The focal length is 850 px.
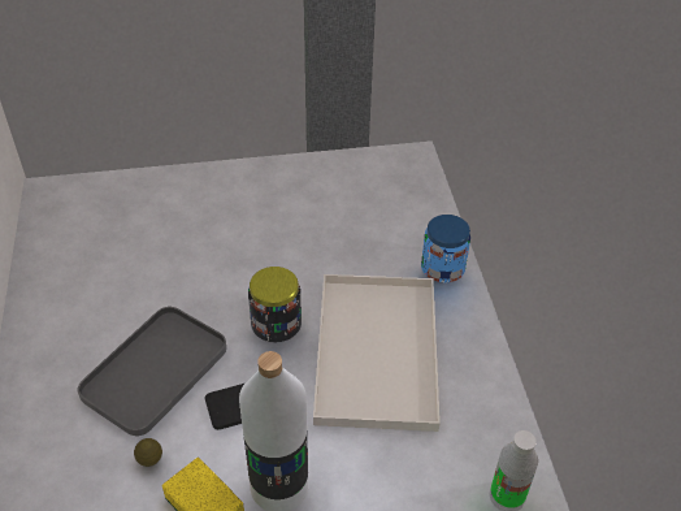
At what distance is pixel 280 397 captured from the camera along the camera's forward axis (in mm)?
1070

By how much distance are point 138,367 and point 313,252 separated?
1.315ft

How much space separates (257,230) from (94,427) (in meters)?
0.508

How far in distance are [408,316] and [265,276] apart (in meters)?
0.270

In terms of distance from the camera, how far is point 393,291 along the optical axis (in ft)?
5.084

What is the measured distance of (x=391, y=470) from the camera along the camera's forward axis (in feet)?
4.263

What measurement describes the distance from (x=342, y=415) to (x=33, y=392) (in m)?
0.512

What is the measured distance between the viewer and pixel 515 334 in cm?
269.8

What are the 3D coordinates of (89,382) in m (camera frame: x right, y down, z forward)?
(-0.418, 0.212, 1.399)

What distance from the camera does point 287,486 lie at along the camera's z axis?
1.197 metres

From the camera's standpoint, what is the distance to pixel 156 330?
147.8cm

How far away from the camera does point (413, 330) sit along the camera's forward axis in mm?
1487

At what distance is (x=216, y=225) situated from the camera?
5.476ft

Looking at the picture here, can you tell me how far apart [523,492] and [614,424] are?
137.4 cm

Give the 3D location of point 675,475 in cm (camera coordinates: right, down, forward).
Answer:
(92.2, 60.6, 236.1)

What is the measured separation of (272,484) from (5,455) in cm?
44.1

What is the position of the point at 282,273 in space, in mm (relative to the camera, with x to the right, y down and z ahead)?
(-98, 31, 1434)

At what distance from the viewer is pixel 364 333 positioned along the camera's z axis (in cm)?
148.1
